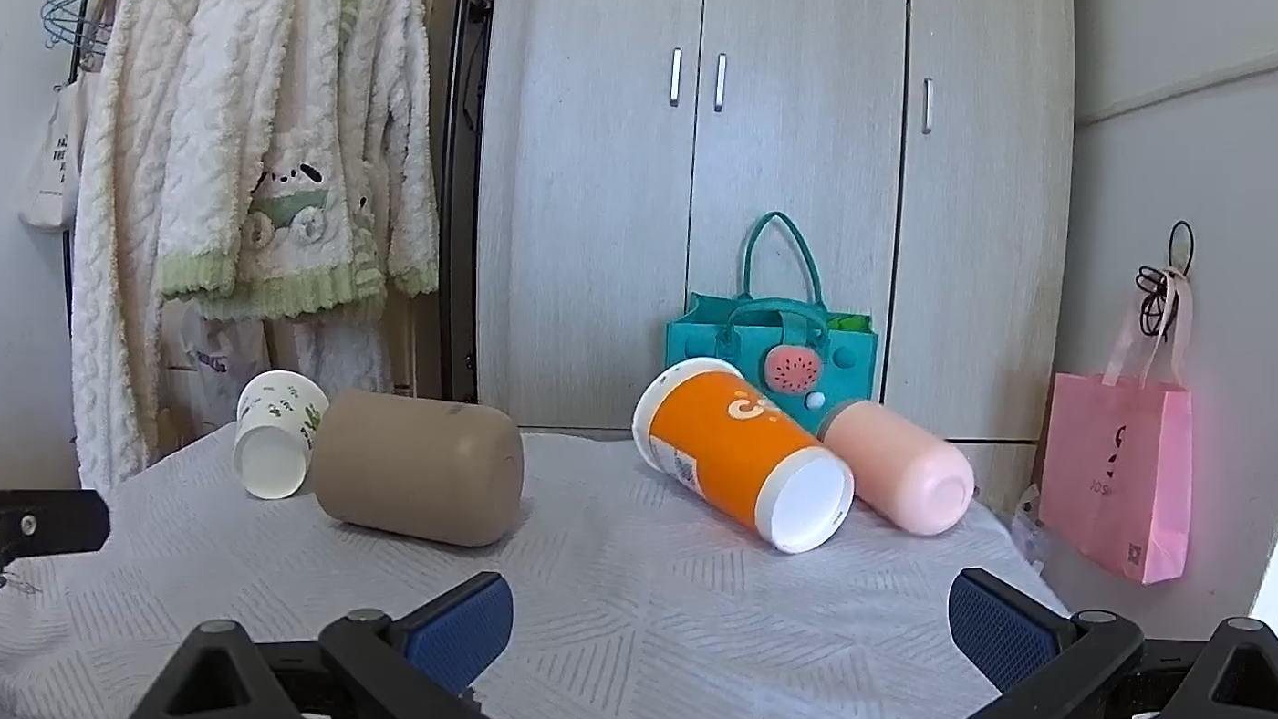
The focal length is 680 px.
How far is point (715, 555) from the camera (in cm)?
35.9
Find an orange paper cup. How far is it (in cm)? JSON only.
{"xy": [707, 427], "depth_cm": 39.6}
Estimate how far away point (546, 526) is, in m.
0.37
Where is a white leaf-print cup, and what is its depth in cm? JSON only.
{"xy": [281, 407], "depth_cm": 36.8}
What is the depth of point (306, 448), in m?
0.37
